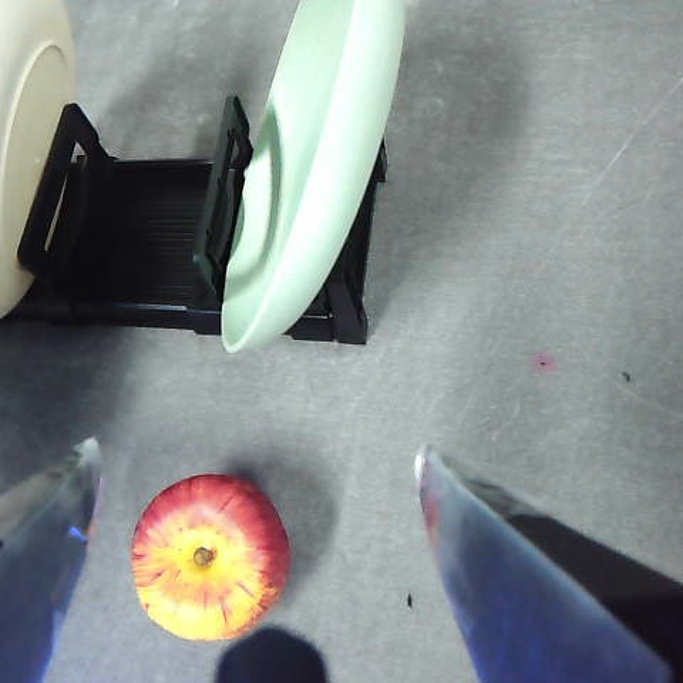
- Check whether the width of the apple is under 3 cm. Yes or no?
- no
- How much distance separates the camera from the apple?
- approximately 28.0 cm
